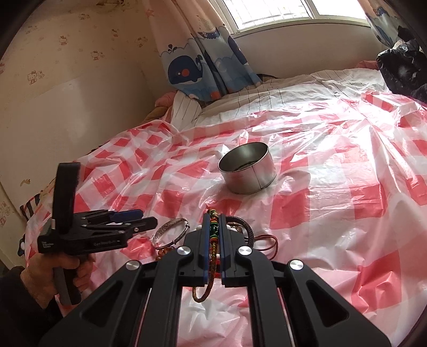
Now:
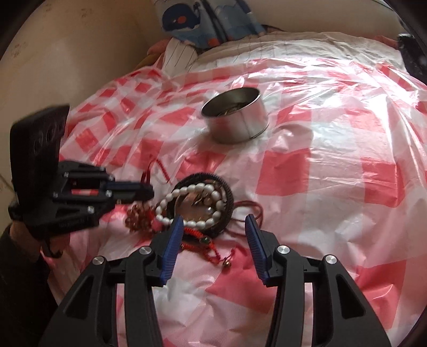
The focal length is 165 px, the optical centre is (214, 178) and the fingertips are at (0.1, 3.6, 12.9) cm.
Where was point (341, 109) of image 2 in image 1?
[332, 149]
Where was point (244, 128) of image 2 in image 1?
[256, 180]
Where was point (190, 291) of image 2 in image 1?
[224, 309]
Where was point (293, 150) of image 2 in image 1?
[296, 192]
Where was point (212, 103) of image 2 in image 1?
[226, 160]
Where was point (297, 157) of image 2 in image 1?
[299, 196]
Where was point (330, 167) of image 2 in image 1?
[325, 199]
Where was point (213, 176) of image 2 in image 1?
[233, 218]
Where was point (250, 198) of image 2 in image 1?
[266, 233]
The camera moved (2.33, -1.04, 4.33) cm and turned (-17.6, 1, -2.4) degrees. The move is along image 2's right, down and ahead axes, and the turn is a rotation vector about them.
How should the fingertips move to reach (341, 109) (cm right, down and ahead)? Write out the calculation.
Match in image 1: (332, 149)
Lens distortion: too large to triangulate
Depth by eye ≈ 17.4 cm
Right of the camera ≈ 18.8 cm
Down from the camera ≈ -10.4 cm
From the fingertips = (right, down, depth) − fingertips = (18.8, -10.4, 17.4) − (0.1, 3.6, 12.9) = (18.7, -14.0, 4.5) cm
Between the fingers? no
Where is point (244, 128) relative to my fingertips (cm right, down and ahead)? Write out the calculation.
Match in image 1: (256, 180)
Lens distortion: too large to triangulate
Depth by eye ≈ 21.2 cm
Right of the camera ≈ 4.1 cm
Down from the camera ≈ -6.8 cm
From the fingertips = (right, down, depth) − fingertips = (4.1, -6.8, 21.2) − (0.1, 3.6, 12.9) = (4.0, -10.4, 8.3) cm
Between the fingers? no
